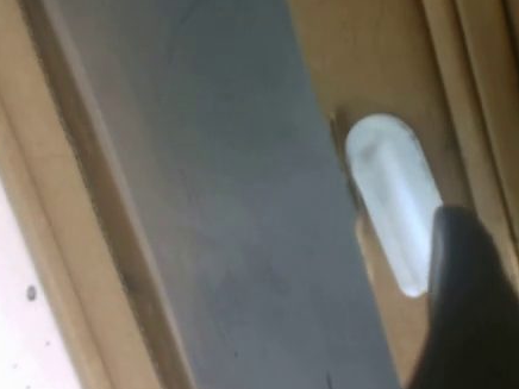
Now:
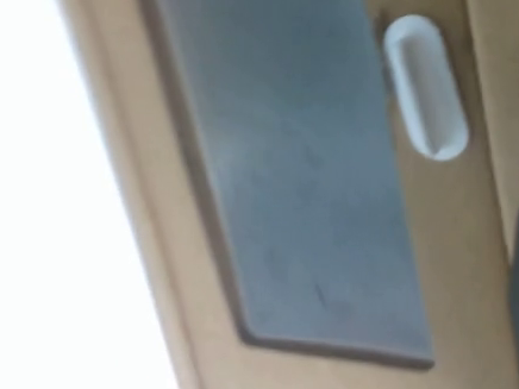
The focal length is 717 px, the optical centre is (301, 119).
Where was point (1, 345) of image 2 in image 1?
out of view
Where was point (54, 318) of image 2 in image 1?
out of view
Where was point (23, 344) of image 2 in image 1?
out of view
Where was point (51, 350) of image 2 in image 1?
out of view
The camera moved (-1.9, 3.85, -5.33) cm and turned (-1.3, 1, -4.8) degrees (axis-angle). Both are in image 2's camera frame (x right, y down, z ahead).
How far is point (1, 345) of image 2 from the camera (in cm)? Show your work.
In image 1: out of view, so can't triangulate
Depth by eye ≈ 23.0 cm
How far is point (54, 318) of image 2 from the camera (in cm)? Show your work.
In image 1: out of view, so can't triangulate
Depth by eye ≈ 24.8 cm
